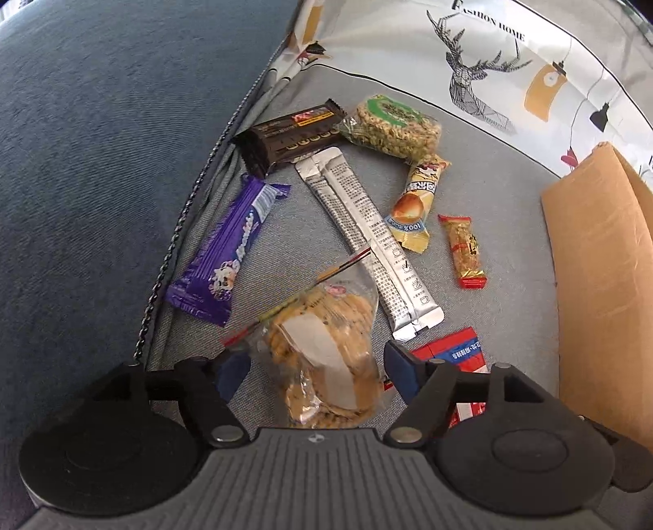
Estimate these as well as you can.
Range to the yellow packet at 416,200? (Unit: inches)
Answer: ~8.8 inches.
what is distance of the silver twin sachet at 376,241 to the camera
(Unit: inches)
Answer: ~8.5 inches.
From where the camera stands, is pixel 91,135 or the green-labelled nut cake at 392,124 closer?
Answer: Pixel 91,135.
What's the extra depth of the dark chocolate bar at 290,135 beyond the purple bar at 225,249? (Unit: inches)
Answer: ~2.3 inches.
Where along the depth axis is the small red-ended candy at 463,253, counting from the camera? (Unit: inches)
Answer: ~9.0 inches.
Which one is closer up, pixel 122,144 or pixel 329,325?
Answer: Pixel 122,144.
